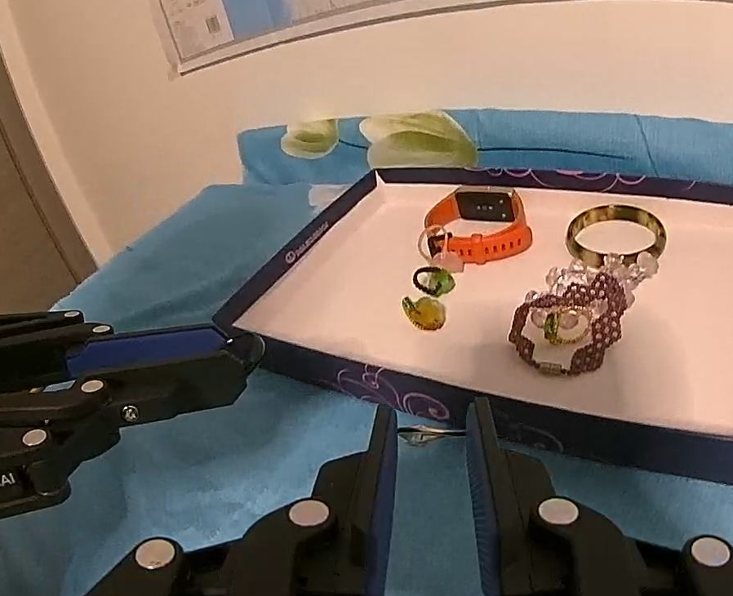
* **farther from lens, the surface at <295, 433> or the surface at <487, 27>:** The surface at <487, 27>
* **farther from lens, the surface at <721, 272> or the surface at <597, 467>:** The surface at <721, 272>
* **farther from lens, the surface at <731, 562> or the surface at <227, 418>:** The surface at <227, 418>
* **the surface at <641, 52> z-depth:** 29 centimetres
* **the surface at <721, 272> → the surface at <731, 562> length:** 23 centimetres
